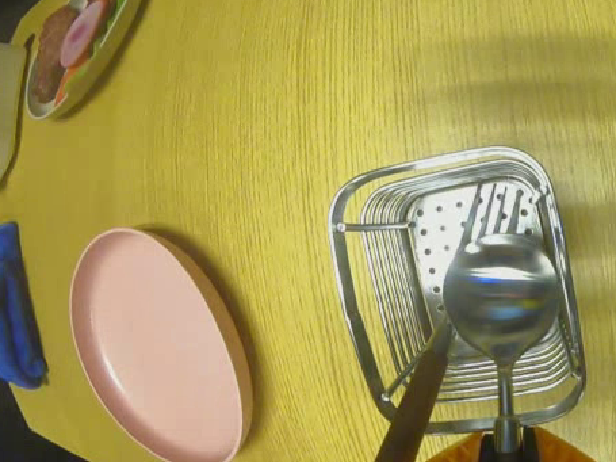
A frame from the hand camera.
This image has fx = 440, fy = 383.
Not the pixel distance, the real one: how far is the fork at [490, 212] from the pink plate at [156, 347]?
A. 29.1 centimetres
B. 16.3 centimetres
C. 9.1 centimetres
A
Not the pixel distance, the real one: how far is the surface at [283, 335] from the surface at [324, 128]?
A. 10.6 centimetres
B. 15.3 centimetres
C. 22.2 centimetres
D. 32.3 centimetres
B
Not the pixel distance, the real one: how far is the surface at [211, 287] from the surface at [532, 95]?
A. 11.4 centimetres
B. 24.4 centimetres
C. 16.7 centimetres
B
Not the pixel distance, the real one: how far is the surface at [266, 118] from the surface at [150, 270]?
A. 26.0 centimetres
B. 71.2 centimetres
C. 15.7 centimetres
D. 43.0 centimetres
C
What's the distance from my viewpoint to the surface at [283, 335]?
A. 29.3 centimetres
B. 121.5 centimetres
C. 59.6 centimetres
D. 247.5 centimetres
A
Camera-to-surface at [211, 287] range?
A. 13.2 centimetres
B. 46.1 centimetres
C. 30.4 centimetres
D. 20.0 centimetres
C
